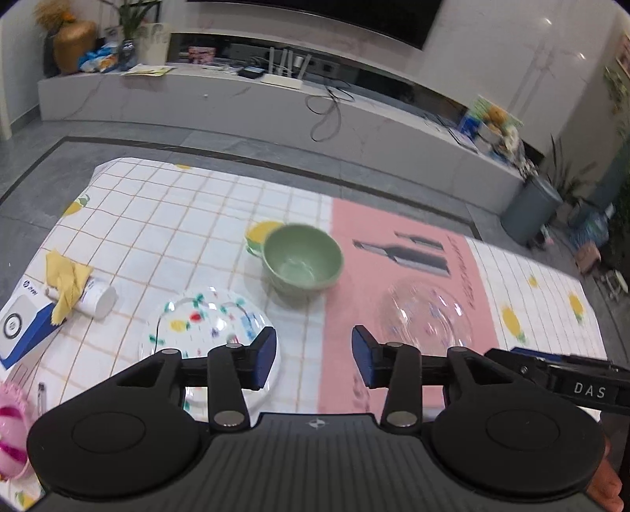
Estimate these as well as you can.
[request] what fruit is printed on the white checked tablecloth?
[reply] yellow lemons
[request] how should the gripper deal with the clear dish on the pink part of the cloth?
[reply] gently, by the rim, since it looks breakable
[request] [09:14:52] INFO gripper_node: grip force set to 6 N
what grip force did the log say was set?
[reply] 6 N
[request] By what amount is the green bowl at 302,262 deeper than the painted plate at 204,321 (metres)? Reply in plain English.
[reply] The green bowl at 302,262 is farther by 0.079 m.
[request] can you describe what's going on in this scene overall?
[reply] a black two-armed gripper is held over a table covered with a checked cloth that has a pink section. on the table are a green bowl, a patterned plate, a clear dish, a yellow cloth and a few other items. behind it there's a grey tiled floor and a long low ledge with plants and electronics on it.
